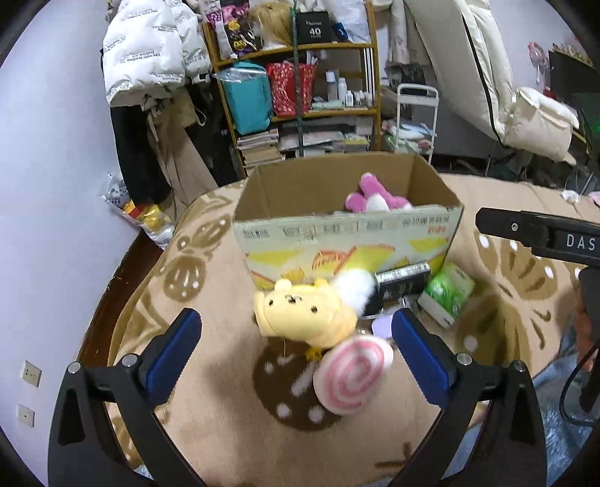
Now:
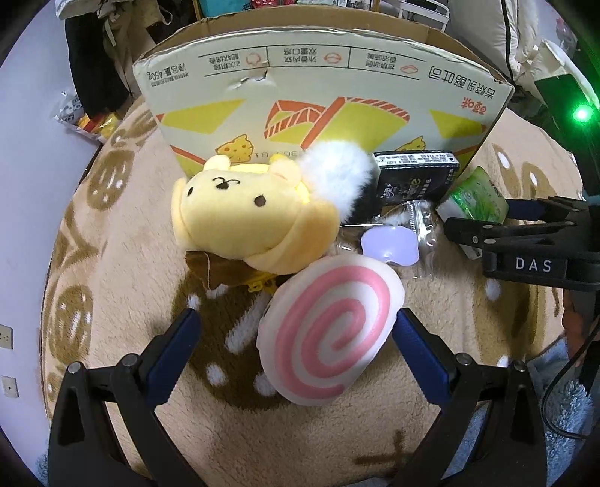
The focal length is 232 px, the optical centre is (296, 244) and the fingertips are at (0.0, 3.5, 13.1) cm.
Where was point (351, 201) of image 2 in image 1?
[363, 306]
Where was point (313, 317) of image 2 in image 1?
[343, 366]
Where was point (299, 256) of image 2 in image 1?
[336, 337]
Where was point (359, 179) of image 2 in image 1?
[368, 292]
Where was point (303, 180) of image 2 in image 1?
[336, 296]
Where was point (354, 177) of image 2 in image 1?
[365, 291]
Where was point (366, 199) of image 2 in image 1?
[372, 303]
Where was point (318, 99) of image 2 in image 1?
[342, 248]
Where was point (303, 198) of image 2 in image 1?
[337, 307]
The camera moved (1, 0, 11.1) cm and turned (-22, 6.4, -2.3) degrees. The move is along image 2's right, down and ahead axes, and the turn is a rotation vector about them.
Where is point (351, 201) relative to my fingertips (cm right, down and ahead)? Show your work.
Same point in image 1: (363, 306)
Lens distortion: too large to triangulate
Depth ≈ 13.1 cm
Right of the camera = (x − centre x) × depth / focal length = (351 − 296) × 13.1 / 232 = 3.1 cm
Down from the camera = (y − centre y) × depth / focal length = (201 − 244) × 13.1 / 232 = -2.4 cm
From the fingertips = (right, down, depth) − fingertips = (3.1, -2.4, 13.1) − (0.0, 3.5, 13.1) = (3.1, -5.9, 0.0) cm
Between the fingers? no
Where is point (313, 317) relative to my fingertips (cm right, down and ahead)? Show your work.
Same point in image 1: (343, 366)
Lens distortion: too large to triangulate
Depth ≈ 9.4 cm
Right of the camera = (x − centre x) × depth / focal length = (313 − 296) × 9.4 / 232 = 0.7 cm
Down from the camera = (y − centre y) × depth / focal length = (317 − 244) × 9.4 / 232 = 3.0 cm
From the fingertips = (right, down, depth) − fingertips = (0.7, 3.0, 9.4) − (0.0, 3.5, 13.1) = (0.7, -0.5, -3.7) cm
Between the fingers? maybe
